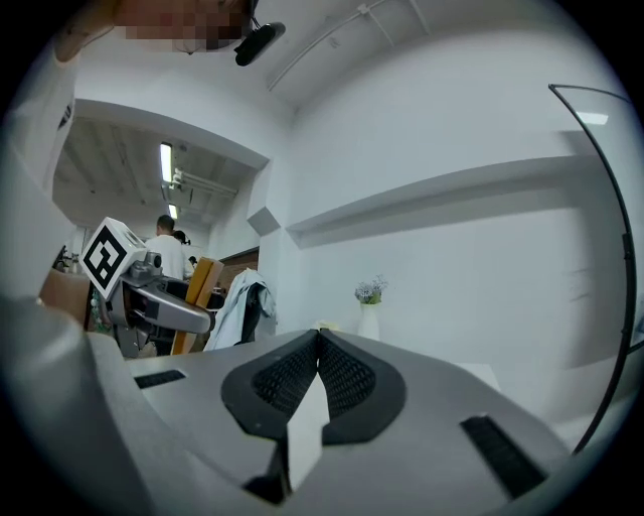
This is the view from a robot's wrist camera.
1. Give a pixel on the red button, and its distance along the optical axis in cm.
red button not found
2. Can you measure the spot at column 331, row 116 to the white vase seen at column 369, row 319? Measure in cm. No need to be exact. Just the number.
155
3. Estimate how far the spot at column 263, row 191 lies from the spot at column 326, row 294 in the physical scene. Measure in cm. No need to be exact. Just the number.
99
